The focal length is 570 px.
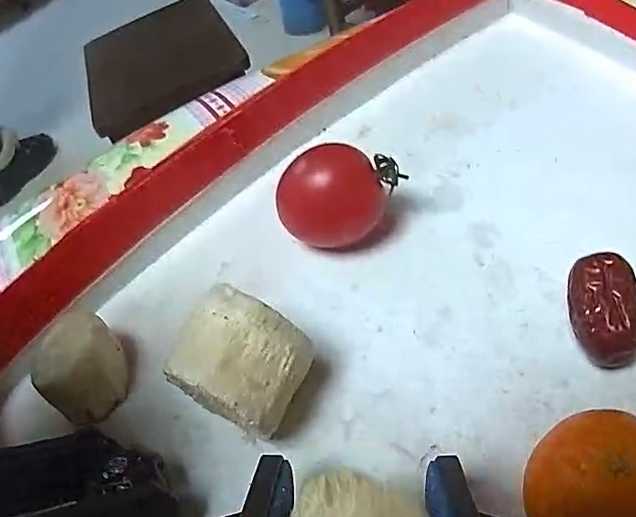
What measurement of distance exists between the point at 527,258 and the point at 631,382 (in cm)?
5.0

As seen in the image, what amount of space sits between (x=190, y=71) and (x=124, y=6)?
1875mm

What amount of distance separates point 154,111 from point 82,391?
2.409 ft

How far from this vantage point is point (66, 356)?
149 millimetres

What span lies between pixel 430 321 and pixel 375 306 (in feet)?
0.06

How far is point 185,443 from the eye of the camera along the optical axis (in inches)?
5.88

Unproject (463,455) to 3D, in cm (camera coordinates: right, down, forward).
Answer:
(3.7, 4.9, 13.3)

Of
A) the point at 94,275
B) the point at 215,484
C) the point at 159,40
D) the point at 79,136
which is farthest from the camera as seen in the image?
the point at 79,136

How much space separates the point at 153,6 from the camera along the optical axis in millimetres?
2234

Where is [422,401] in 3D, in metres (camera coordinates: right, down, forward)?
(0.027, 0.038, 0.143)

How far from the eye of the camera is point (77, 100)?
6.067 feet

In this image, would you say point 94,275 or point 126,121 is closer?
point 94,275

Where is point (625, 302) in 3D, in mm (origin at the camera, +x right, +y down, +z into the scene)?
(80, 10, 131)

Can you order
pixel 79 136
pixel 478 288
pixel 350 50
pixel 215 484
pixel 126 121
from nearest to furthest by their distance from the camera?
pixel 215 484 < pixel 478 288 < pixel 350 50 < pixel 126 121 < pixel 79 136

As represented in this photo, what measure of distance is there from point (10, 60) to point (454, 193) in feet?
9.17

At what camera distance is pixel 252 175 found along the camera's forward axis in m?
0.20

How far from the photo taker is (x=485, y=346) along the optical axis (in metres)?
0.15

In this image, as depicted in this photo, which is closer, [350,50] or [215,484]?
[215,484]

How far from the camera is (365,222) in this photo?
0.543 feet

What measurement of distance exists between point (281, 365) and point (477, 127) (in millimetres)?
124

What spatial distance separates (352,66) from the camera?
0.21 meters

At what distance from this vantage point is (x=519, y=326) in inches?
5.95

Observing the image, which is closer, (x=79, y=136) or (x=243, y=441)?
(x=243, y=441)
